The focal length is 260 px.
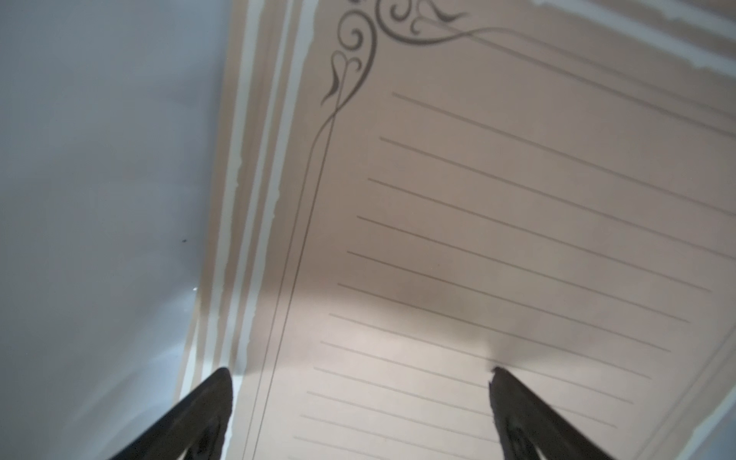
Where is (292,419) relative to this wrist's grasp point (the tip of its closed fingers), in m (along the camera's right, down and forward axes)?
(-0.029, 0.023, 0.014)

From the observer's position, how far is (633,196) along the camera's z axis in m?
0.082

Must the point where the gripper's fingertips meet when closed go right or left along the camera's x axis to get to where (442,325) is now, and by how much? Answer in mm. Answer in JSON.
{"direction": "right", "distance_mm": 30}

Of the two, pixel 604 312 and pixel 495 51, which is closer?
pixel 495 51

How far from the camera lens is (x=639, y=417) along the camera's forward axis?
0.343ft

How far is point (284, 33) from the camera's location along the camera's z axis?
0.071 m

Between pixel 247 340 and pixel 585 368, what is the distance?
13.0 centimetres

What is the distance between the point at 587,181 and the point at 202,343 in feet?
0.467

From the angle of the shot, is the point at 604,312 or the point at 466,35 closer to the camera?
the point at 466,35

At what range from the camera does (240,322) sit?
0.096 meters

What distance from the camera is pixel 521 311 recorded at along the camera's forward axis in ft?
0.307

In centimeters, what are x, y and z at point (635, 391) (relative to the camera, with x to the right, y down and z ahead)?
(10.8, 5.9, 10.1)

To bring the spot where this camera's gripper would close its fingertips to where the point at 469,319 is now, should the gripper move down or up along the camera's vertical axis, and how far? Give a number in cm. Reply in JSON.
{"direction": "up", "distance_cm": 2.0}

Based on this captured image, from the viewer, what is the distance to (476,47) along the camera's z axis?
0.072 meters

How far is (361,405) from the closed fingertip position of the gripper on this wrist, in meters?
0.020

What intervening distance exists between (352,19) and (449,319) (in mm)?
94

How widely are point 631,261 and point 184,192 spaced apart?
0.149 metres

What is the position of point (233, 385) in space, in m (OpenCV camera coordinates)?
(-0.051, 0.058, 0.104)

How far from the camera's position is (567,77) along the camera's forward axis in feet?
0.240

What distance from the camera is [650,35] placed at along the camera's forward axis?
0.070m

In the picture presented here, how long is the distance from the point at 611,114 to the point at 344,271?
92 mm

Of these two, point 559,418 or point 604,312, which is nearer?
point 559,418

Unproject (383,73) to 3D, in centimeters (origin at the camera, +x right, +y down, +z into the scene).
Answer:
(0.7, -4.2, 7.3)

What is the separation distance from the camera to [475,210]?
3.31 inches

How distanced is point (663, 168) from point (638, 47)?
0.035 metres
